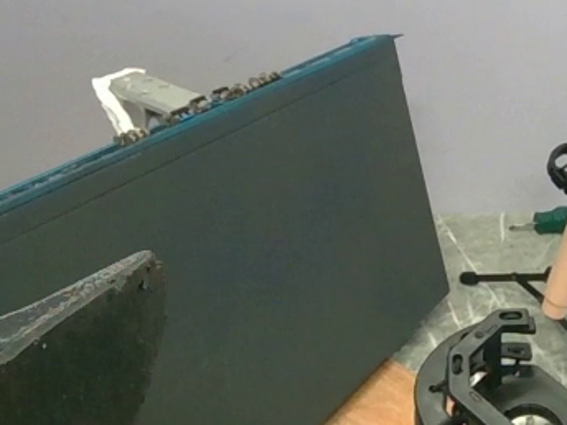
**Question:** depth from camera for the point at column 305, row 15
(Unit: mm) Tell me briefly.
**Answer:** The point at column 305, row 15 is at a depth of 779 millimeters.

**Question:** What's the depth of the point at column 309, row 272 in this frame, in mm? Tell me briefly.
**Answer:** The z-distance from the camera to the point at column 309, row 272 is 614 millimeters.

**Question:** State how much farther from the camera the point at column 488, row 275 is than the point at column 376, row 320. (Unit: mm) Tell me briefly.
**Answer:** Depth-wise, the point at column 488, row 275 exceeds the point at column 376, row 320 by 144 millimeters.

